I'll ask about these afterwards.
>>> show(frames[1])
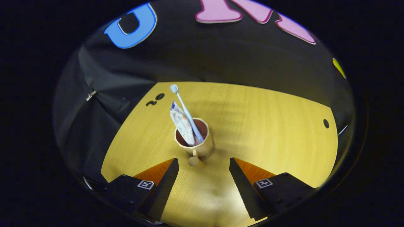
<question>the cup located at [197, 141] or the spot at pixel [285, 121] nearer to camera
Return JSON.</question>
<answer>{"answer": "cup located at [197, 141]"}</answer>
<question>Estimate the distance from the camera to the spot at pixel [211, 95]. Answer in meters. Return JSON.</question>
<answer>{"answer_m": 0.522}</answer>
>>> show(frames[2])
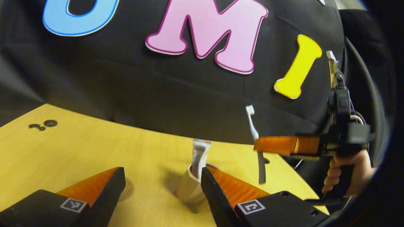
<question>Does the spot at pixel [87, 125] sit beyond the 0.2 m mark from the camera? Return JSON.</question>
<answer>{"answer": true}</answer>
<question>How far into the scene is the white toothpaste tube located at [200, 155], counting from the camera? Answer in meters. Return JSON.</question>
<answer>{"answer_m": 0.306}</answer>
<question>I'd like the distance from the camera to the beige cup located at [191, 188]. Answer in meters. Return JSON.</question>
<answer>{"answer_m": 0.289}</answer>
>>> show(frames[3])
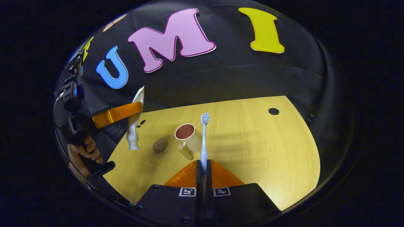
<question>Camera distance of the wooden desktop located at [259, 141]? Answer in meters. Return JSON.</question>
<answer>{"answer_m": 0.313}</answer>
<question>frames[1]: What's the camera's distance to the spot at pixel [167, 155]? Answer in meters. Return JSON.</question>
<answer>{"answer_m": 0.360}</answer>
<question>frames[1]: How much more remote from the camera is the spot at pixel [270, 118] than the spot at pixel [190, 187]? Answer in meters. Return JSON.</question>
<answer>{"answer_m": 0.097}</answer>
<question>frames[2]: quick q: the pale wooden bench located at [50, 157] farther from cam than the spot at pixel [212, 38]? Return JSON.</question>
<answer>{"answer": false}</answer>
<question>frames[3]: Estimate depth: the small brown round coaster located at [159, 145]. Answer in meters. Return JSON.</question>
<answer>{"answer_m": 0.445}</answer>
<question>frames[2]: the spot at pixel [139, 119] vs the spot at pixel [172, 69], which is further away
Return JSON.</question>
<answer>{"answer": "spot at pixel [139, 119]"}</answer>
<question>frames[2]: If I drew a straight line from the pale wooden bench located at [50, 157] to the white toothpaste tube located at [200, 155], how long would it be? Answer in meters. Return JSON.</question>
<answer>{"answer_m": 0.379}</answer>
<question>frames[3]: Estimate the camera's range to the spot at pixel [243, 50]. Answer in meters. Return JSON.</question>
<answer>{"answer_m": 0.307}</answer>
